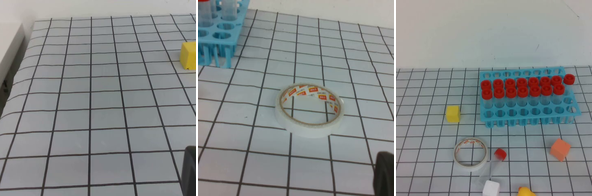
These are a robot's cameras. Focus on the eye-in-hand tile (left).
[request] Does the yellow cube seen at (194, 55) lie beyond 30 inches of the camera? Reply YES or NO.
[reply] NO.
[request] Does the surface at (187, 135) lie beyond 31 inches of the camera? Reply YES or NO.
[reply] NO.
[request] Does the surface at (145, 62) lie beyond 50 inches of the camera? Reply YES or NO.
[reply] NO.
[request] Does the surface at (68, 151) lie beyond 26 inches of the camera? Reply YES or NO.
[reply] NO.
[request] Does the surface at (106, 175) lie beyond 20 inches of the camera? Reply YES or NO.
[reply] NO.
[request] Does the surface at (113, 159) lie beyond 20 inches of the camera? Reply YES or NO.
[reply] NO.
